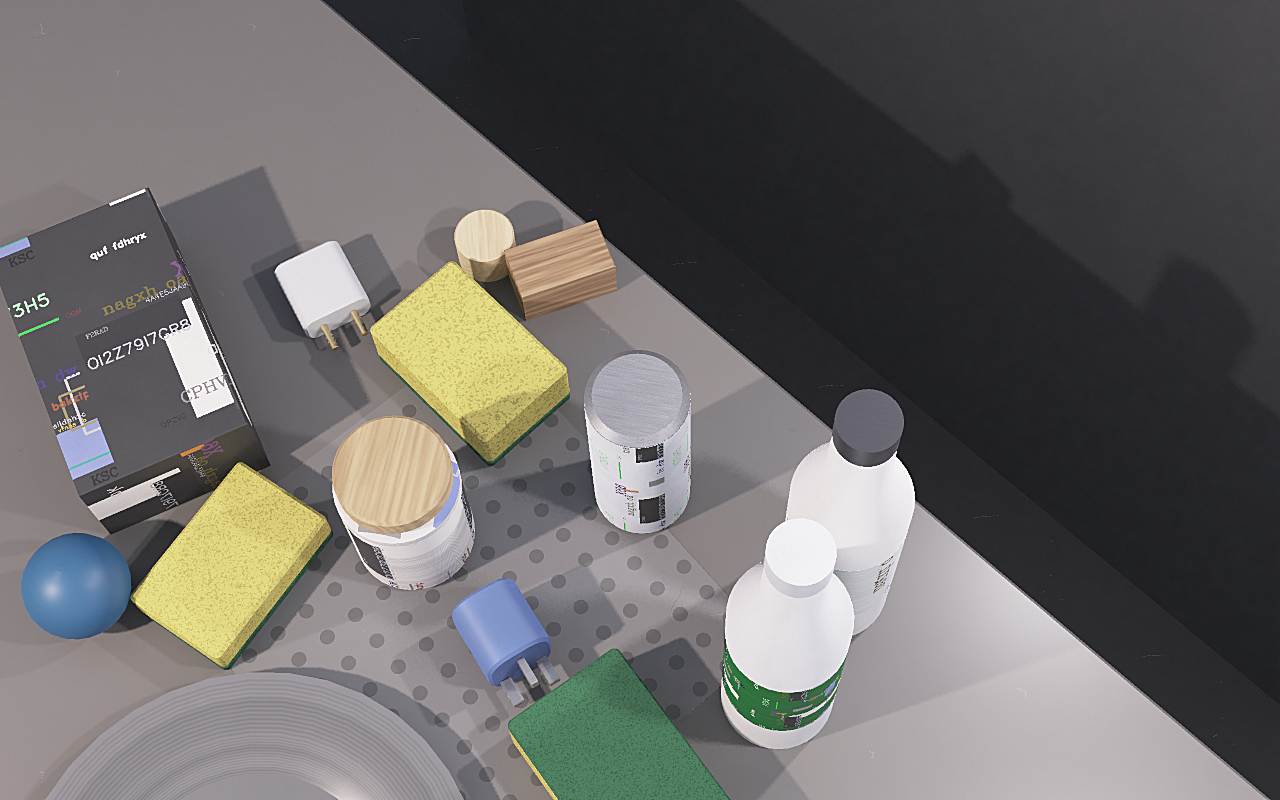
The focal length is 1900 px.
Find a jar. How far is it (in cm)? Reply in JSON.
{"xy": [403, 502], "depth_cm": 95.3}
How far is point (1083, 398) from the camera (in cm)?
154.3
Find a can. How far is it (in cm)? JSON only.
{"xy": [639, 440], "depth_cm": 93.1}
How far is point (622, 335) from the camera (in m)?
1.101
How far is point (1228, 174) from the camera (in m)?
1.186
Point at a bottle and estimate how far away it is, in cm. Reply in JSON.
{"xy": [859, 497], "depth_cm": 86.8}
